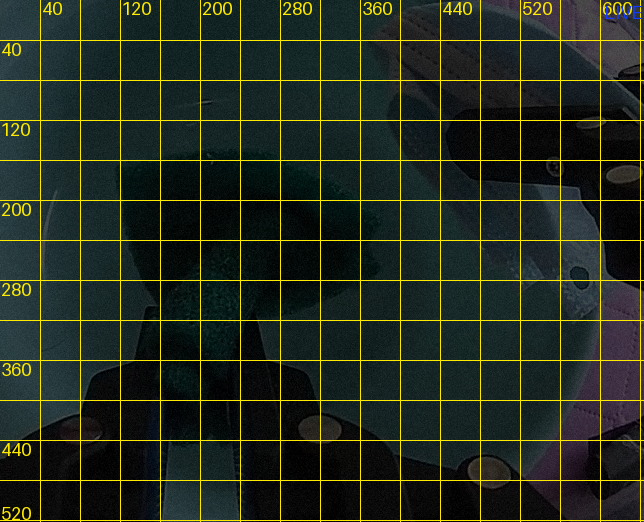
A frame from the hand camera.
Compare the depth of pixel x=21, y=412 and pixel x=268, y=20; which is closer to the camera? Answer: pixel x=21, y=412
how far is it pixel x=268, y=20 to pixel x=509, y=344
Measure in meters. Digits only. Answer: 0.186
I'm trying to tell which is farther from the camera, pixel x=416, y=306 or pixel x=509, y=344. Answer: pixel x=416, y=306
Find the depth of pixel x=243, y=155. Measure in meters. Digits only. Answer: 0.110
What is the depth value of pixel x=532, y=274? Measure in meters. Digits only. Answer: 0.150
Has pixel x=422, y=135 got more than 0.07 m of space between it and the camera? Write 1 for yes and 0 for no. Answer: 1
